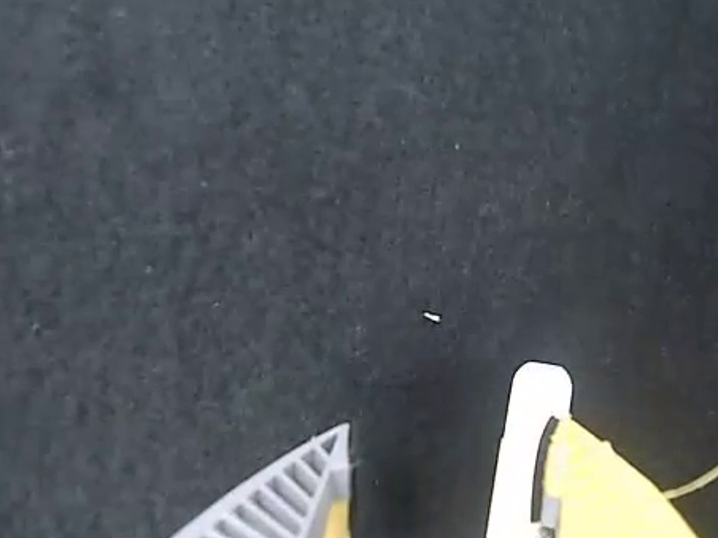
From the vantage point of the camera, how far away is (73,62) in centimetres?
19.2

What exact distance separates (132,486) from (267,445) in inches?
1.22

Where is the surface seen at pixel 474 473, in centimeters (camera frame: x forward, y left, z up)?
(16.3, -2.7, -4.8)

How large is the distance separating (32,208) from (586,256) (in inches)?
5.35

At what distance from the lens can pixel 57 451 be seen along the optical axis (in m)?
0.167

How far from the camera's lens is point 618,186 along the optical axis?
0.181 metres

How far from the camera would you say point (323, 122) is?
0.613 feet

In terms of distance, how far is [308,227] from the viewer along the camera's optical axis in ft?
0.588

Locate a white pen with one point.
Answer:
(520, 530)

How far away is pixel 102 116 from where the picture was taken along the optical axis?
0.188 metres

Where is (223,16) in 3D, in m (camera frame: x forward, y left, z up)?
(0.195, 0.035, 0.066)

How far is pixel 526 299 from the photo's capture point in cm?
17.4

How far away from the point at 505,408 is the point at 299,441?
0.161ft

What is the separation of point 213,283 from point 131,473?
1.86 inches

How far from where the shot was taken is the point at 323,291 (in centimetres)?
17.5
